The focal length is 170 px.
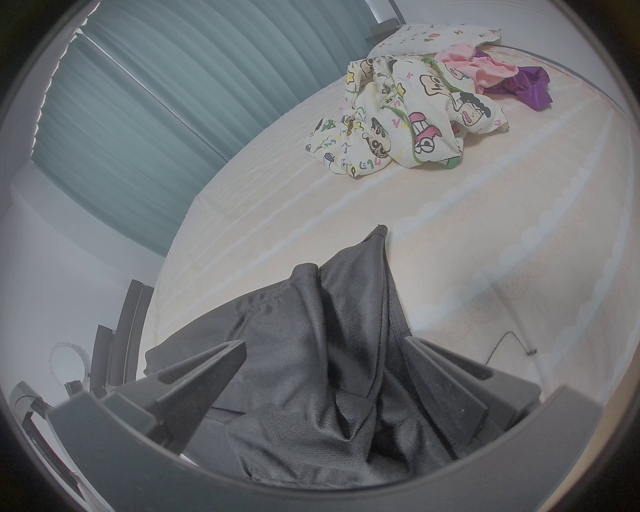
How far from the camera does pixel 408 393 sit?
0.08 m

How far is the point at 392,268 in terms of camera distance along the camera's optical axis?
0.451ft

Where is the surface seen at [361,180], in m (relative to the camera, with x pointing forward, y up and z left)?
(0.206, 0.096, -0.053)

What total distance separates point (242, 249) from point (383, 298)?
0.25 m

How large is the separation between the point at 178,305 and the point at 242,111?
1.42 m

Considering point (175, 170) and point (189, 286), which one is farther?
point (175, 170)

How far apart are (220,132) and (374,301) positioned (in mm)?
1645

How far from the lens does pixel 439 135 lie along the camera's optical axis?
0.12 meters

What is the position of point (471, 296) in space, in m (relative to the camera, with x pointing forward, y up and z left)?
(0.096, -0.028, -0.106)

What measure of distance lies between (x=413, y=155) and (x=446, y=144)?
0.04 metres

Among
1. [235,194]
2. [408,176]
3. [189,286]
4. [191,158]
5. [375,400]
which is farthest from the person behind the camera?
[191,158]

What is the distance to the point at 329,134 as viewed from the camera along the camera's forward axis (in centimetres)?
26.3

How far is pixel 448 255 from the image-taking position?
0.12m

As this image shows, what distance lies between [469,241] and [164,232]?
2.51 m

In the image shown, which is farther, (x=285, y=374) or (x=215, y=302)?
(x=215, y=302)

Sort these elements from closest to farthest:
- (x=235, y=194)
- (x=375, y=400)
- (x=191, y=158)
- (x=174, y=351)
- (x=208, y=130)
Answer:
(x=375, y=400), (x=174, y=351), (x=235, y=194), (x=208, y=130), (x=191, y=158)

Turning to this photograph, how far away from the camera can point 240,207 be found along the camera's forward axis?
1.270 feet

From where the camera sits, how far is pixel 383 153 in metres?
0.19

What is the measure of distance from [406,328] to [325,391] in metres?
0.07

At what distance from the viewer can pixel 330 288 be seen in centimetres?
14.2

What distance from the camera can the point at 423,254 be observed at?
0.13m

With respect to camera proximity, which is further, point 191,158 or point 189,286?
point 191,158

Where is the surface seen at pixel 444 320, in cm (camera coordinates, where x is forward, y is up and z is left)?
(9.9, -4.4, -8.6)
